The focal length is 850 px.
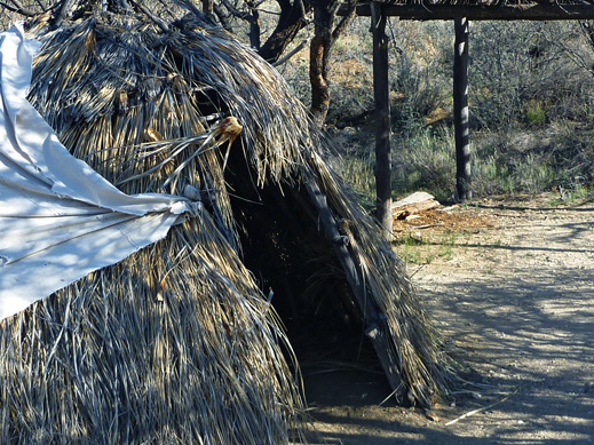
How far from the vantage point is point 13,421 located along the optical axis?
381 centimetres

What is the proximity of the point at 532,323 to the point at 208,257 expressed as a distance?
10.5ft

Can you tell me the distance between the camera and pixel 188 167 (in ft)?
14.6

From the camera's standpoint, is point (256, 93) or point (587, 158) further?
point (587, 158)

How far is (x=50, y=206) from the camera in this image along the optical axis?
13.8ft

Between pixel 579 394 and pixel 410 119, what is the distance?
907 cm

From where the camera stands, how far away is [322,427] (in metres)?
4.99

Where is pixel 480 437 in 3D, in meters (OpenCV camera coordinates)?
(0.99, 1.16, 4.79)

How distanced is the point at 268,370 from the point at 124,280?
829mm

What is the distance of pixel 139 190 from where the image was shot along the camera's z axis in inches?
173

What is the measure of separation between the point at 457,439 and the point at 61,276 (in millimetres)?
2311

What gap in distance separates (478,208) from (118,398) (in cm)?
755

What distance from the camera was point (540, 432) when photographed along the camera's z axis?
4795 mm

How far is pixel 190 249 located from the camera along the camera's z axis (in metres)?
4.26

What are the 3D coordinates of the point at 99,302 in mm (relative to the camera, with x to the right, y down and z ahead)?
(-931, 371, 4033)

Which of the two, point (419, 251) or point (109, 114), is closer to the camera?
point (109, 114)

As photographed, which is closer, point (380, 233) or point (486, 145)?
point (380, 233)

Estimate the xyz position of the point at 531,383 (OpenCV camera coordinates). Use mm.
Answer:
(1459, 992, 5451)

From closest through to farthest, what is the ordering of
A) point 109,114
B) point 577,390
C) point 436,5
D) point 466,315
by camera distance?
1. point 109,114
2. point 577,390
3. point 466,315
4. point 436,5

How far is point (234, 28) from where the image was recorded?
1071cm

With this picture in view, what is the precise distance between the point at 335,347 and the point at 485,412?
4.28 ft

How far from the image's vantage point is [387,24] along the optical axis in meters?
9.08

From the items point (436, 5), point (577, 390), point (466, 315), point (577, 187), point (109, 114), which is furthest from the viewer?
point (577, 187)
